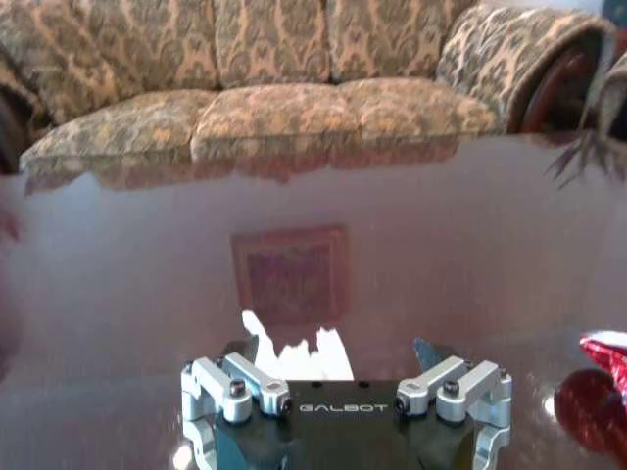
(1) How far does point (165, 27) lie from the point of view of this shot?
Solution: About 144.2 centimeters
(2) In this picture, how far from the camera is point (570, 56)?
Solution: About 106.6 centimeters
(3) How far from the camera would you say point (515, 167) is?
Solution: About 64.3 centimeters
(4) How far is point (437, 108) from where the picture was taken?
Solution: About 113.8 centimeters
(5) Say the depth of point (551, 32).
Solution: About 104.3 centimeters
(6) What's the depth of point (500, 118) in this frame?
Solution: About 112.1 centimeters
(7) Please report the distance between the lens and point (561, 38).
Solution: About 102.3 centimeters
